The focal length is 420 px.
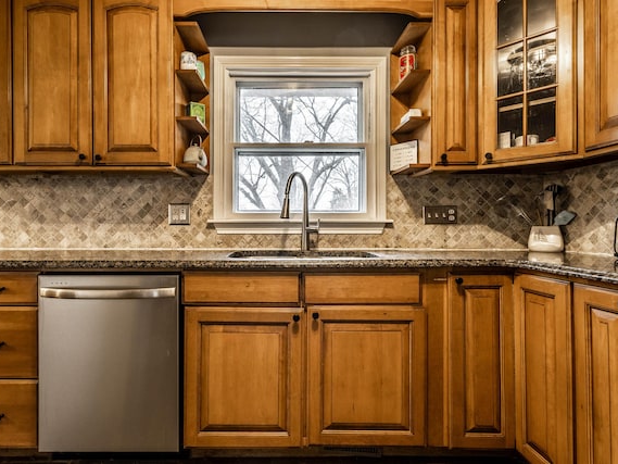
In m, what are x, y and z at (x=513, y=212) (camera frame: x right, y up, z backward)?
(1.20, 0.12, -2.52)

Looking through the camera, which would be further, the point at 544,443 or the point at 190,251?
the point at 190,251

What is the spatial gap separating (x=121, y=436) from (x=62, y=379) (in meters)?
0.35

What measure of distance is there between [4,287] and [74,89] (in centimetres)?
100

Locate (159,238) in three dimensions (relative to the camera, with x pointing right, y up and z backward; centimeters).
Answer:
(-88, -4, -245)

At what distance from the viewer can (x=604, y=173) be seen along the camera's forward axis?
6.89 ft

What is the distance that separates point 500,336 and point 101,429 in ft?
5.82

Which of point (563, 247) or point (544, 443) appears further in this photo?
point (563, 247)

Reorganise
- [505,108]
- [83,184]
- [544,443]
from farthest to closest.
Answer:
[83,184]
[505,108]
[544,443]

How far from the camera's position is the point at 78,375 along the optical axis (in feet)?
5.83

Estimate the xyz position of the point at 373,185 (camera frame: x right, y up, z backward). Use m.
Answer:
(0.38, 0.28, -2.52)

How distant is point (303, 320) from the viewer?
183 centimetres

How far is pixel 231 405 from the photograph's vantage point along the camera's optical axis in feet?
5.99

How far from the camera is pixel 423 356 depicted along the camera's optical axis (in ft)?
6.07

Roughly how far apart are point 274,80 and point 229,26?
1.32 ft

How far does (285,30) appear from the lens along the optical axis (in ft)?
8.27

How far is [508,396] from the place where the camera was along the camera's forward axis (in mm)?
1857

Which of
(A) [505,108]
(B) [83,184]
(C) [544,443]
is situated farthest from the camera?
(B) [83,184]

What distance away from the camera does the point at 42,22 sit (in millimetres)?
2058

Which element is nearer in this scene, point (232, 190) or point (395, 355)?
point (395, 355)

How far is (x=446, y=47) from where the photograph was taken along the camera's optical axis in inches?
84.1

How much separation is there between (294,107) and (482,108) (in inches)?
42.5

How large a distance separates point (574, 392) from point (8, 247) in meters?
2.88
